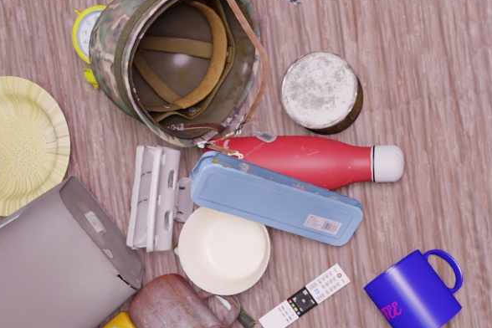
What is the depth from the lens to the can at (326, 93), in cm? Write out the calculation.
Edges: (321, 51), (321, 134)
True size across the view: about 9.9 cm
Size in pixels = 134 - 51 = 83 px
Focal length: about 770 px
Distance from the camera = focal length * true size / size in pixels = 770 * 9.9 / 83 = 91.8 cm
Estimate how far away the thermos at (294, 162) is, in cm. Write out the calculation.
Edges: (208, 147), (403, 170)
True size across the view: about 23.7 cm
Size in pixels = sqrt((403 - 208)^2 + (170 - 147)^2) = 196 px
Distance from the camera = focal length * true size / size in pixels = 770 * 23.7 / 196 = 93.1 cm
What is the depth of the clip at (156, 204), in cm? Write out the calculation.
Edges: (160, 146), (149, 251)
True size across the view: about 12.9 cm
Size in pixels = sqrt((160 - 149)^2 + (251 - 146)^2) = 106 px
Distance from the camera = focal length * true size / size in pixels = 770 * 12.9 / 106 = 93.7 cm
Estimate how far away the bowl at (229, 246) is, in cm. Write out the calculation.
Edges: (176, 251), (271, 251)
True size across the view: about 11.8 cm
Size in pixels = 271 - 176 = 95 px
Distance from the camera = focal length * true size / size in pixels = 770 * 11.8 / 95 = 95.6 cm
